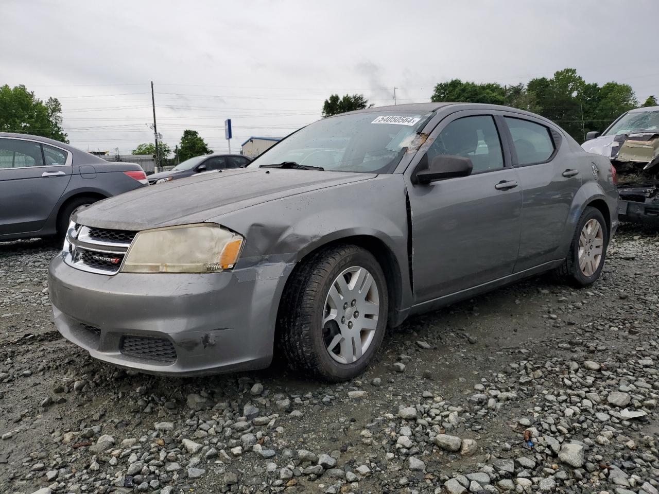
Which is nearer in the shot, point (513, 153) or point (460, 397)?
point (460, 397)

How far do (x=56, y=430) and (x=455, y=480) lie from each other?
1.77 m

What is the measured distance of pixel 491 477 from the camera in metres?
2.04

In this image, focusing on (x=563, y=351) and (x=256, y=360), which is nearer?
(x=256, y=360)

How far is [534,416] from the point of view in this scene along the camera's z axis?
249 centimetres

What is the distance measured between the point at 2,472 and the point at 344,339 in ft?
5.21

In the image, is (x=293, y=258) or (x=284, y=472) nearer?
(x=284, y=472)

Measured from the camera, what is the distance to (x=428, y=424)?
7.97 ft

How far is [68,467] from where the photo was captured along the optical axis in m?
2.14

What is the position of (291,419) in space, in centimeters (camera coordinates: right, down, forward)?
(-18, 81, 249)

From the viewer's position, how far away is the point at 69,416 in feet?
8.35

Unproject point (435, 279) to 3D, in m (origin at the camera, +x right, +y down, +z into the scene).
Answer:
(0.65, 0.20, 3.23)

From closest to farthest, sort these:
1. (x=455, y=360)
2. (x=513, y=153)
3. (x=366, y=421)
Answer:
(x=366, y=421) < (x=455, y=360) < (x=513, y=153)

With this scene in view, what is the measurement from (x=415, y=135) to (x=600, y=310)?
210cm

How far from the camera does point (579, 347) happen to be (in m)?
3.38

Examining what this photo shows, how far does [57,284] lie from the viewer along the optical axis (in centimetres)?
273

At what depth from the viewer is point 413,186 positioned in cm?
310

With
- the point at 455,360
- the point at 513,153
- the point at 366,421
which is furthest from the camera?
the point at 513,153

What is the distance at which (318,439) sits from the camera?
2.33 meters

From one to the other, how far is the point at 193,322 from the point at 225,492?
0.70m

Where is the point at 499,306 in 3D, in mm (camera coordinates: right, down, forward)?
(1342, 475, 4203)

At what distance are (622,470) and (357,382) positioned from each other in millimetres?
1272

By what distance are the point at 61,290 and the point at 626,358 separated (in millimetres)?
3195
